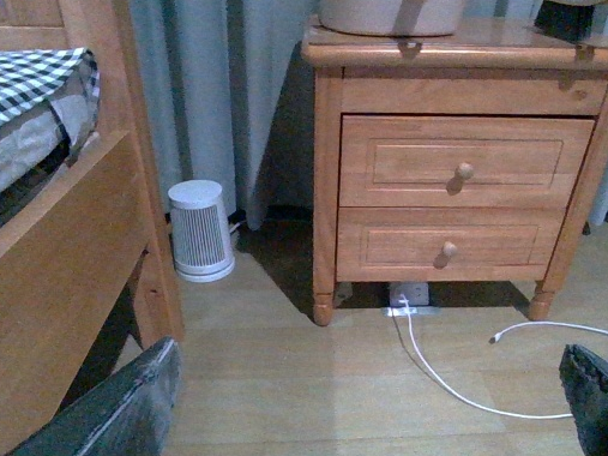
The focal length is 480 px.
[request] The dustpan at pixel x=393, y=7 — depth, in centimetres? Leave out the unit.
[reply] 65.6
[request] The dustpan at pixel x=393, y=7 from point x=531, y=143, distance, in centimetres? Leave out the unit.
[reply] 28.7
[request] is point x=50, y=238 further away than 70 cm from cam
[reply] no
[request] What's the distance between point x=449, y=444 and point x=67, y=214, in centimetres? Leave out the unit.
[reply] 58.3
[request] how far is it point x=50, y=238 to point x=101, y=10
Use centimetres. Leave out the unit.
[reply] 30.1
